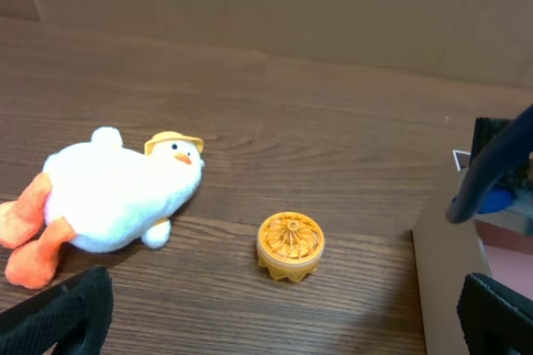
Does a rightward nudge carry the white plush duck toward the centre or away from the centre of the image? Toward the centre.
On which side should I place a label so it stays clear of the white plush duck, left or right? Right.
